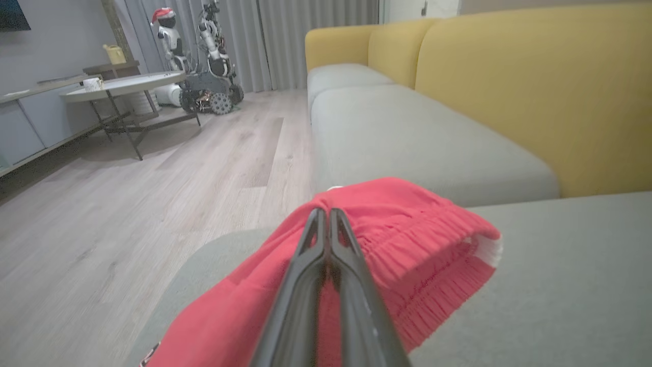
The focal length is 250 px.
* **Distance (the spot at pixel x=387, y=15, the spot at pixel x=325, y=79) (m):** 1.68
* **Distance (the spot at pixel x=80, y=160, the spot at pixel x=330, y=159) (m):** 2.05
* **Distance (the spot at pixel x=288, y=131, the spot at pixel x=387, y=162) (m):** 1.45
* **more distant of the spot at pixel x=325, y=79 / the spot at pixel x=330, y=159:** spot at pixel x=325, y=79
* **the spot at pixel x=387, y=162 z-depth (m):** 0.61
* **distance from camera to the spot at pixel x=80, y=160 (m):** 1.72
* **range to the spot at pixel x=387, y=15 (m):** 2.68
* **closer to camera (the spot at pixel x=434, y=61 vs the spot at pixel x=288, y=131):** spot at pixel x=434, y=61
